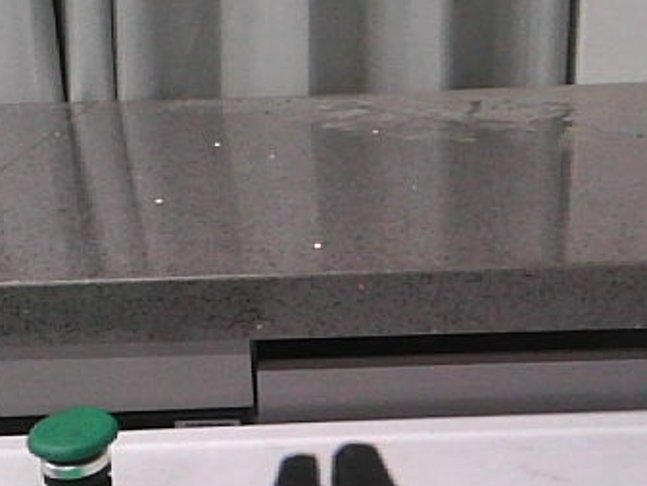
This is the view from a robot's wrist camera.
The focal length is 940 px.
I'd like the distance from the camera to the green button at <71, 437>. About 40.8 centimeters from the camera.
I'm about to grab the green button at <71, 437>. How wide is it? My estimate is 3.8 centimeters.
